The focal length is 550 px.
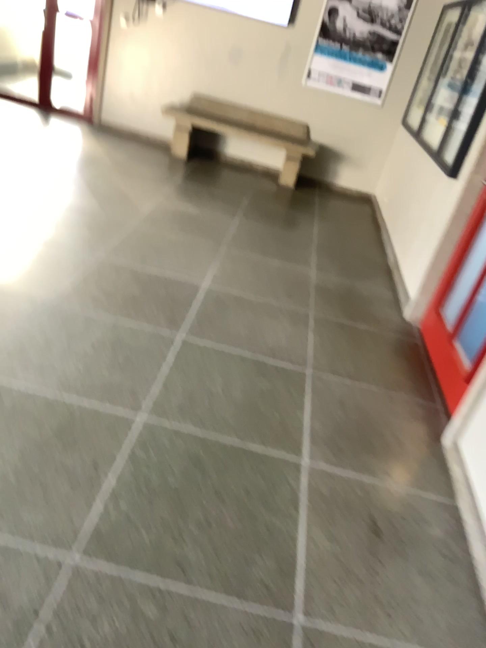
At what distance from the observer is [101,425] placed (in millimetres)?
2123

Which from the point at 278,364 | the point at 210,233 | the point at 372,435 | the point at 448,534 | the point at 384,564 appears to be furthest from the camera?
the point at 210,233

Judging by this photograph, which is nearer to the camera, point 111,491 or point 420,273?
point 111,491

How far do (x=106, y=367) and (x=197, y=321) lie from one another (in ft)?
2.25

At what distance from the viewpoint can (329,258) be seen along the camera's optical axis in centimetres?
437

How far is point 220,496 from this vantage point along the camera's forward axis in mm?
1957

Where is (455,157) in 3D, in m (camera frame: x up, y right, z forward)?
(1.10, 1.40, 3.62)

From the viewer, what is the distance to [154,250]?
3.70m

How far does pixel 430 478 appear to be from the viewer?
2299mm

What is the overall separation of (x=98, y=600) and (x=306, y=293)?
2.50 metres

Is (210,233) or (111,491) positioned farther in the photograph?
(210,233)

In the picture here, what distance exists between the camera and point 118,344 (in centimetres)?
263

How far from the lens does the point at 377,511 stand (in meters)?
2.07

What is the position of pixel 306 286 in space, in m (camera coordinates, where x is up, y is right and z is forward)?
(0.25, 0.43, 3.78)

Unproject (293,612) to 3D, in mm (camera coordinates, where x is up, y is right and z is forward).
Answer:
(-864, 147, 1623)

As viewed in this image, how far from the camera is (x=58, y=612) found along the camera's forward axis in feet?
4.84

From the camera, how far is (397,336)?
3420 mm

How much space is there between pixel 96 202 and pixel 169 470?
9.44ft

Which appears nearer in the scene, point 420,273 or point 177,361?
point 177,361

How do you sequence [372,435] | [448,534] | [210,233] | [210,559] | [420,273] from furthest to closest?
[210,233]
[420,273]
[372,435]
[448,534]
[210,559]

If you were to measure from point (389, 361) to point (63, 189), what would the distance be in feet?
9.57

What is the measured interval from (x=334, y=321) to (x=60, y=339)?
1653 millimetres

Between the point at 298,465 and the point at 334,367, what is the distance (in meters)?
0.85
